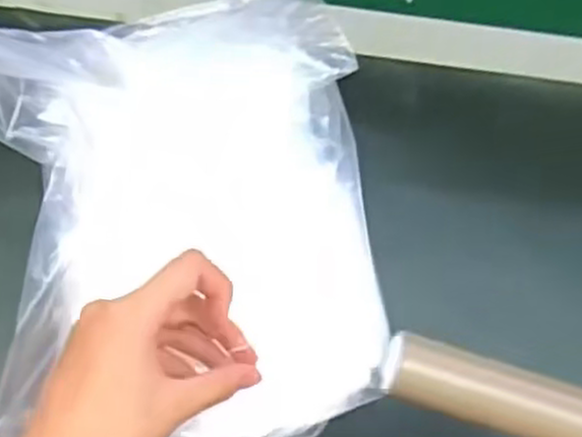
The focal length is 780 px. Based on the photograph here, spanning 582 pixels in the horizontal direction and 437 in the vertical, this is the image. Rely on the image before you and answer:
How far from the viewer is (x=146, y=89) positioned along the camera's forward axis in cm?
41.9

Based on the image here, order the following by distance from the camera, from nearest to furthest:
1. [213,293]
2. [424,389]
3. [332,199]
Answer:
[424,389] → [213,293] → [332,199]

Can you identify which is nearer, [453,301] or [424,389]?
[424,389]

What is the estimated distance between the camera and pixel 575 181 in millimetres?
499

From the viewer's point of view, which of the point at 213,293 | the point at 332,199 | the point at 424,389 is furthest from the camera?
the point at 332,199

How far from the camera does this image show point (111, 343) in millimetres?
332

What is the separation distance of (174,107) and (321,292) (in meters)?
0.130

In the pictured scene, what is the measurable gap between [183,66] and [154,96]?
0.124 feet

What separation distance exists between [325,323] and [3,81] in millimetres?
214

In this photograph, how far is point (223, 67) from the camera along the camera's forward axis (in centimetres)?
46.3

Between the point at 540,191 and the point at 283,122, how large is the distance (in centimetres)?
16.0

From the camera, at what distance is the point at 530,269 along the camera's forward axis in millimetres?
483

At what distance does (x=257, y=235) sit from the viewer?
0.439 metres

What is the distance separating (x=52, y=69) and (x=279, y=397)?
0.211 meters

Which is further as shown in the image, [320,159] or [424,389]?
[320,159]

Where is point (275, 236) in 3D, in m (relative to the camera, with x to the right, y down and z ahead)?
(-0.010, 0.011, 0.441)

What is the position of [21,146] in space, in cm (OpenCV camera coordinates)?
(-13.0, -3.5, 36.5)

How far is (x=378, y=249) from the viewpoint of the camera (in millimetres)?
461

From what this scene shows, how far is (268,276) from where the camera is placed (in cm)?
43.8

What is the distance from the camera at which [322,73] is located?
0.467 m

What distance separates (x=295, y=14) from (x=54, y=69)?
6.17 inches

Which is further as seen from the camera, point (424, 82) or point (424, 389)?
point (424, 82)

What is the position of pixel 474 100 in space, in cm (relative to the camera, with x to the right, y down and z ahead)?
(10.7, -6.9, 50.0)
